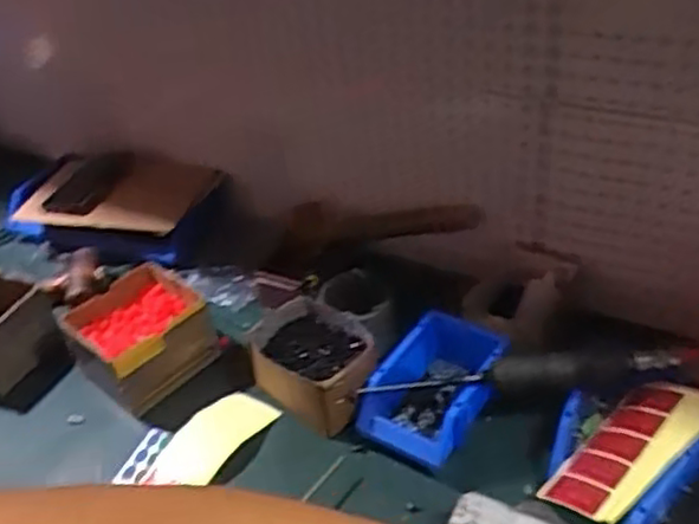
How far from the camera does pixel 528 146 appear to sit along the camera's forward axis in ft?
3.259

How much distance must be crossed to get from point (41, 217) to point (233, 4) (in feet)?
1.533

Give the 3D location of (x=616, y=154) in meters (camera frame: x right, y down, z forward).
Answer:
(0.313, -0.126, 0.918)

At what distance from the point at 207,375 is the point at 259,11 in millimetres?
506

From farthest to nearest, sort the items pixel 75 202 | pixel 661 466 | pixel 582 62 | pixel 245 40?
pixel 75 202
pixel 245 40
pixel 582 62
pixel 661 466

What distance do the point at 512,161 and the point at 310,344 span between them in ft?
1.153

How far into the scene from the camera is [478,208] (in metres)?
1.076

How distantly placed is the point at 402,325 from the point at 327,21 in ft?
1.406

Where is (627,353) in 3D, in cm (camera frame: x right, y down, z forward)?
(31.0, 10.2, 87.5)

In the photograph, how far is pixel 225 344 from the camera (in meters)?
1.096

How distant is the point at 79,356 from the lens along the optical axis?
107.7cm

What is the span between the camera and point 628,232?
37.98 inches

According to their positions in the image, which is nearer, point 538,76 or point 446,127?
point 538,76

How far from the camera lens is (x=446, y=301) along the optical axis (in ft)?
3.284

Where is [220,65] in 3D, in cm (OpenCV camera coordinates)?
(-20.8, -31.6, 127.5)

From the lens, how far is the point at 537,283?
1022 millimetres

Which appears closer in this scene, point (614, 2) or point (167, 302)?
point (614, 2)

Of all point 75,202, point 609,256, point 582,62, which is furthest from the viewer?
point 75,202

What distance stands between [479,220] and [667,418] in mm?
373

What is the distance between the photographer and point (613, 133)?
0.910 m

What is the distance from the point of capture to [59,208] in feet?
4.212

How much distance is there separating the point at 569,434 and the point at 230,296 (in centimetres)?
52.7

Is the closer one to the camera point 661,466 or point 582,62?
point 661,466
